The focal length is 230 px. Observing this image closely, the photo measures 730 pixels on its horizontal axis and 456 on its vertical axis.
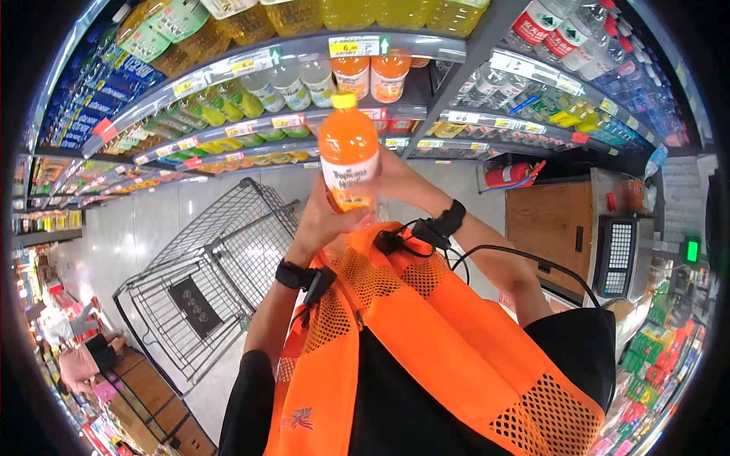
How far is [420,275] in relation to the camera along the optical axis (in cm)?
35.2

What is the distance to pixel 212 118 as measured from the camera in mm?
492

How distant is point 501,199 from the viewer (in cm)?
136.8

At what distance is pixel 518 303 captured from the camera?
284mm

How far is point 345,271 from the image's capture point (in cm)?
41.8

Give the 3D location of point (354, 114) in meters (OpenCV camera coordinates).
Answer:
(-0.018, -0.147, 0.282)

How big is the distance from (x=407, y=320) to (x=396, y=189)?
195 mm

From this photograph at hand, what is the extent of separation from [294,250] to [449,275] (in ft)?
0.77

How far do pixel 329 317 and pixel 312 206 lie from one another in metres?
0.17

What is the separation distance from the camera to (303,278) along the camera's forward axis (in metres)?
0.34

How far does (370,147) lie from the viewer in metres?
0.31

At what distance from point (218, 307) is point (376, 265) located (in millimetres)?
851

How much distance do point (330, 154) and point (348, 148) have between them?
2.6 cm

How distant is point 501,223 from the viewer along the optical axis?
145.7 centimetres

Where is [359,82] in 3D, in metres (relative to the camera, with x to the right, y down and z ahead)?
(-0.019, -0.331, 0.461)

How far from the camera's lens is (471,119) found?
57.8cm

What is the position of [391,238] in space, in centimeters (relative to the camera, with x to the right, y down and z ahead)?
(4.3, 2.1, 42.2)
